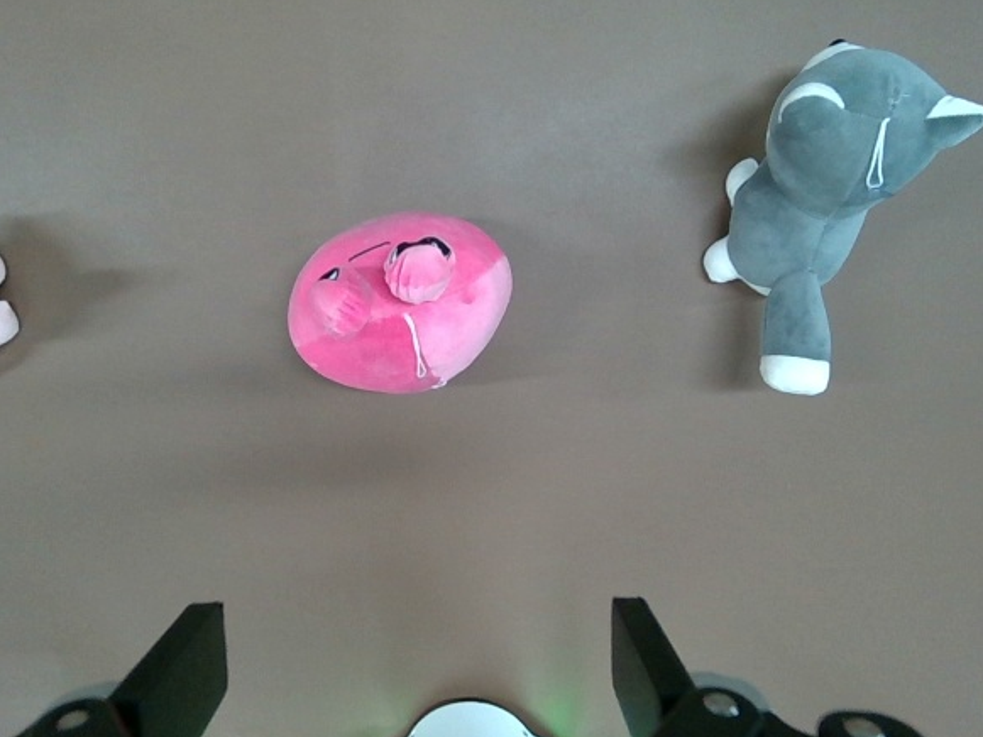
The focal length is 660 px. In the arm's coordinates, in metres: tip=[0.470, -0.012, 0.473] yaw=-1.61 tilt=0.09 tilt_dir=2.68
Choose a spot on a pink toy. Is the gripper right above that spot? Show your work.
Pink toy: at (400, 301)
Where the gripper would land: (461, 357)
Gap right in the image ≈ -0.043 m
Gap up in the image ≈ 0.048 m
Image right, in the arm's axes = (cos(yaw), sin(yaw)) = (cos(-1.61), sin(-1.61)) = (-0.039, -0.999)
Image up, in the arm's axes = (-sin(yaw), cos(yaw)) = (0.999, -0.039)
Move = gap right · image right + gap up · image up = -0.043 · (-0.039, -0.999) + 0.048 · (0.999, -0.039) = (0.050, 0.041) m
Target = tip + move = (0.470, -0.012) + (0.050, 0.041) = (0.520, 0.029) m
Distance to move = √(0.050² + 0.041²) = 0.065 m
Lined up (within 0.02 m)? 0.065 ≥ 0.02, so no
